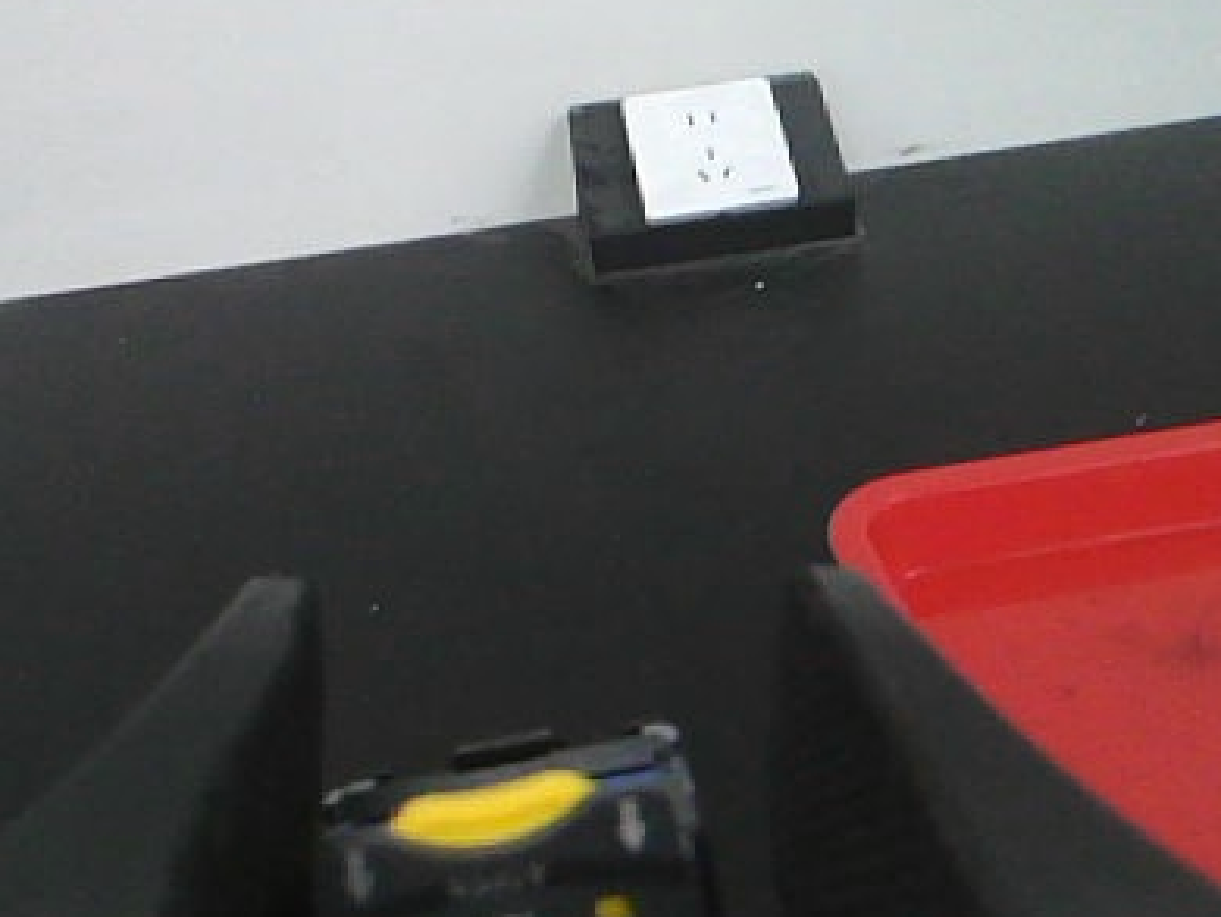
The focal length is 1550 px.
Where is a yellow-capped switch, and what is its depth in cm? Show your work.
Pixel: (508, 812)
Edges: (396, 832), (593, 794)
Size in pixels = √((593 − 396)² + (832 − 794)²) = 201 px
Real size ≈ 1.3 cm
Depth = focal length × real size / size in pixels = 1550 × 1.3 / 201 = 10.0 cm
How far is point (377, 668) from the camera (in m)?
0.57
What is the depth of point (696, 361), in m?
0.75
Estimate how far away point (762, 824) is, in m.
0.48
